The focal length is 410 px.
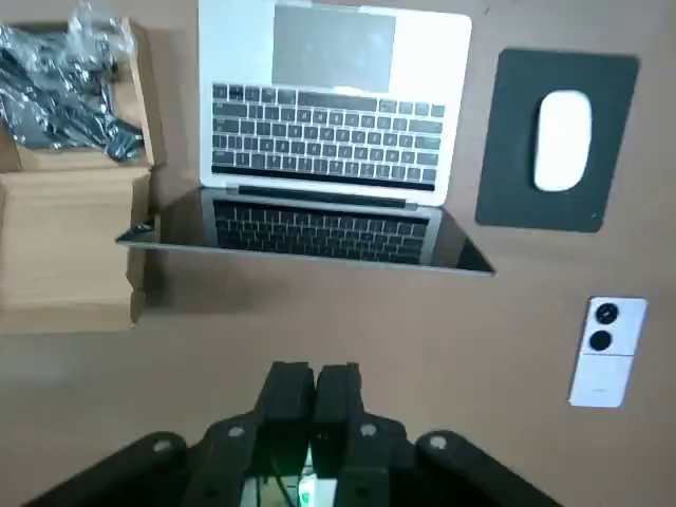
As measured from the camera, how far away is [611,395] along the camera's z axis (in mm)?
577

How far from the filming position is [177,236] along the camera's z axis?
335 mm

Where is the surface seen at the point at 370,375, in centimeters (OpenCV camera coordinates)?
(4.1, 16.6, 57.7)

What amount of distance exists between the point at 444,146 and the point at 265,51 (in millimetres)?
234

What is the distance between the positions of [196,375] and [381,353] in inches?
10.43

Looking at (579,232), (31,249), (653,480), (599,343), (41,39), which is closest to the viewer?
(41,39)

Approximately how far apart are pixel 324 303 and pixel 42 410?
455 millimetres

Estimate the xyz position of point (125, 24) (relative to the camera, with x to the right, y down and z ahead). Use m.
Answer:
(-0.225, -0.243, 0.421)

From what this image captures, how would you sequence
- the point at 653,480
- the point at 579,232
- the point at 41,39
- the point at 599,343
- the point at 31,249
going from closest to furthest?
the point at 41,39, the point at 31,249, the point at 579,232, the point at 599,343, the point at 653,480

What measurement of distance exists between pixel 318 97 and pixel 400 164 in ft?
0.409

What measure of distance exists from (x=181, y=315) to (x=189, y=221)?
0.228 metres

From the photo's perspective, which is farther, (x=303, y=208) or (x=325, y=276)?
(x=325, y=276)

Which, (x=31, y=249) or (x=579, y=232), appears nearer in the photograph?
(x=31, y=249)

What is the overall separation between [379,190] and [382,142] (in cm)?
5.8

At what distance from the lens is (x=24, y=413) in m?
0.603

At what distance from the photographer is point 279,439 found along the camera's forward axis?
11.2 cm

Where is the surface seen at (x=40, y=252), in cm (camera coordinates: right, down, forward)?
(-34.6, -0.6, 46.5)

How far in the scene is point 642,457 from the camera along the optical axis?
0.606 meters

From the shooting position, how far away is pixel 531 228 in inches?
20.42

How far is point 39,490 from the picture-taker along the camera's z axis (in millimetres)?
642

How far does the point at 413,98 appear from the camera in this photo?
1.557ft

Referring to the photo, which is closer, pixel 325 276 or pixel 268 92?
pixel 268 92

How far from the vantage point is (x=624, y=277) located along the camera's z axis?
533mm
